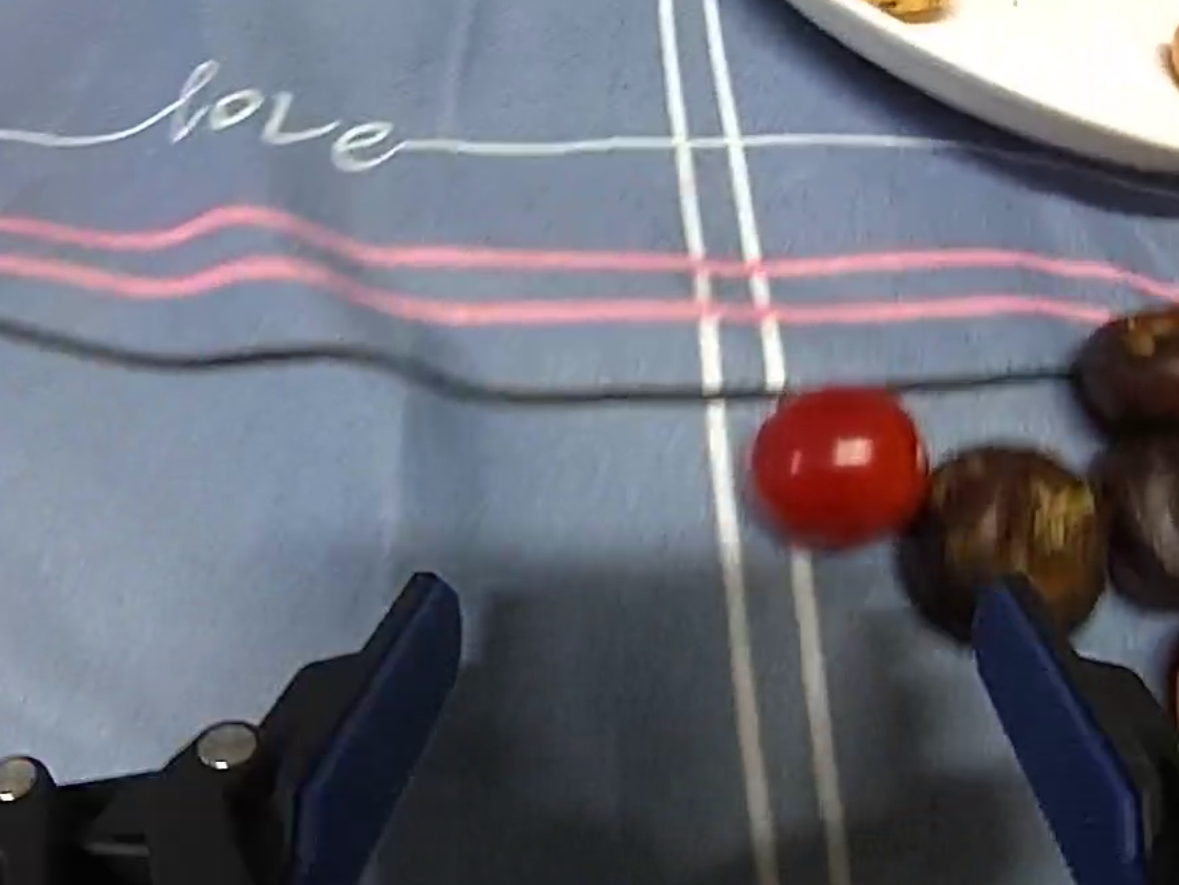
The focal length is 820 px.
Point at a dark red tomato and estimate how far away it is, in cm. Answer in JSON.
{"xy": [837, 459], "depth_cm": 14.2}
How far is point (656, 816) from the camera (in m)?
0.127
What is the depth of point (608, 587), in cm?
14.8
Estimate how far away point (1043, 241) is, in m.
0.204
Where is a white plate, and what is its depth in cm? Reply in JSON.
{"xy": [1060, 54], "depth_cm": 24.1}
